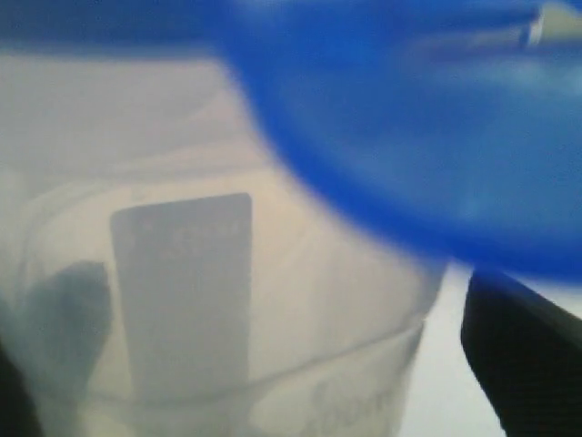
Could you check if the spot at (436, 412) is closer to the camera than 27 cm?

Yes

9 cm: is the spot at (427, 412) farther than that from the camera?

Yes

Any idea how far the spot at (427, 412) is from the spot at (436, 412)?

Just about 0.3 cm.

